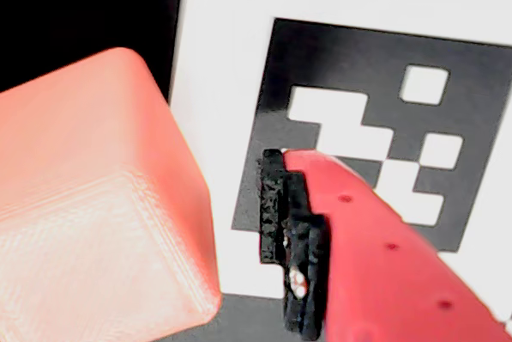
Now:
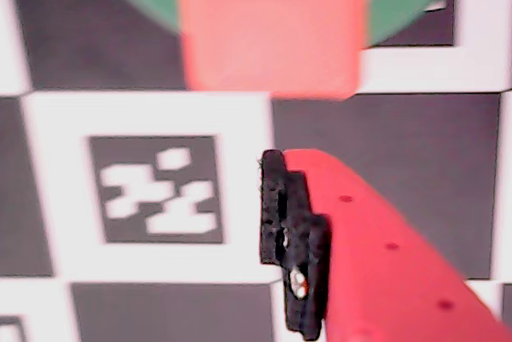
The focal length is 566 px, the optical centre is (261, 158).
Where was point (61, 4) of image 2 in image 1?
out of view
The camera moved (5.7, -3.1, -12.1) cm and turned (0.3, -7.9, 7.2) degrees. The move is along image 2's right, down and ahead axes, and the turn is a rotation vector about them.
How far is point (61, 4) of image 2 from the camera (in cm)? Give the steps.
In image 1: out of view, so can't triangulate
Estimated depth: about 19.3 cm
